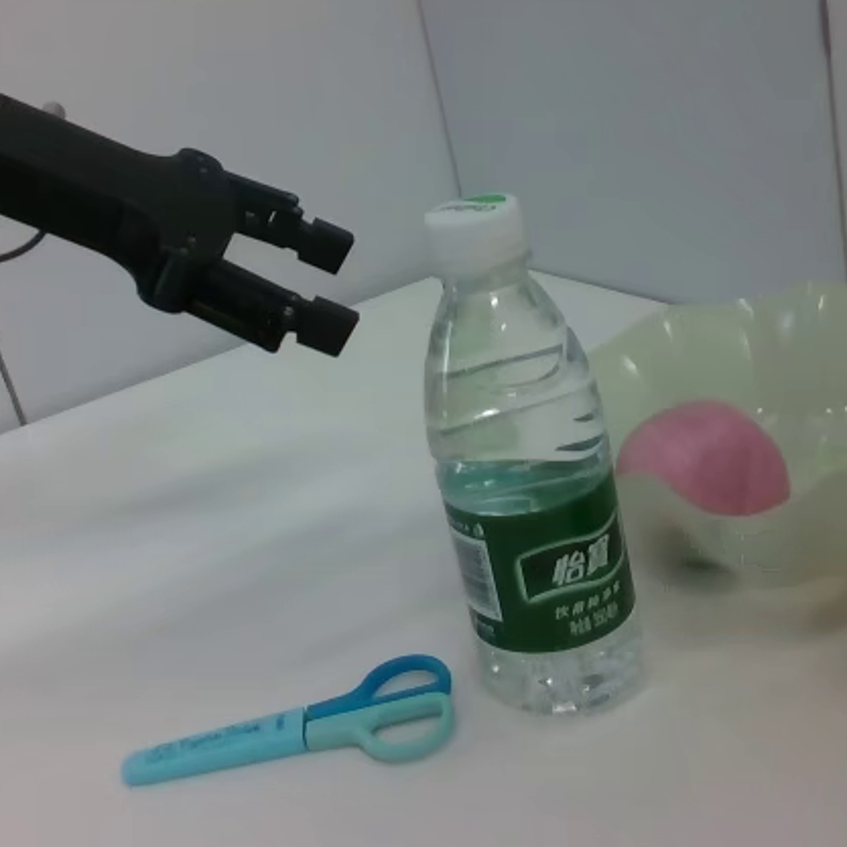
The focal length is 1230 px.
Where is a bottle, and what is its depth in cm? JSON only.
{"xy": [525, 484], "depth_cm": 39.2}
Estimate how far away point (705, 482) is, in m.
0.463
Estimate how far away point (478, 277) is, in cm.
38.3
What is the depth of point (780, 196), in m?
0.663
